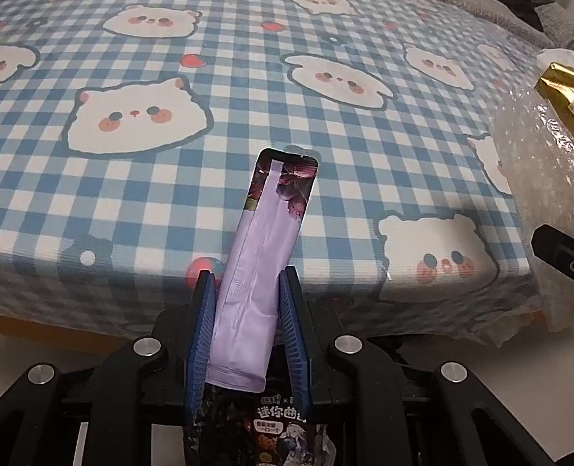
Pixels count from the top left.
how far away is the purple wrapper near (263, 258) from the spot at pixel (322, 5)
a: 19.3 cm
b: 40.7 cm
Answer: b
In this picture, how far from the camera is the table near (33, 190)?
a: 17.1 cm
b: 25.4 cm
Answer: a
Next, the distance between the table near (33, 190) and the spot at pixel (304, 311).
a: 35.9 cm
b: 18.1 cm
c: 9.1 cm
Answer: b
depth of the purple wrapper near (263, 258)
a: 13.3 cm
b: 6.6 cm
Answer: a
From the camera, how far is the spot at pixel (322, 5)?
a: 39.3 cm
b: 18.6 cm
c: 82.9 cm
Answer: a
Quick check: how far is the spot at pixel (502, 32) from the spot at pixel (512, 83)?
a: 15.9 cm
b: 66.5 cm
c: 32.5 cm
d: 7.7 cm
Answer: c
How far back from the lens is the spot at pixel (512, 83)?
a: 28.0 cm
b: 64.7 cm
c: 98.3 cm
d: 42.6 cm
Answer: d
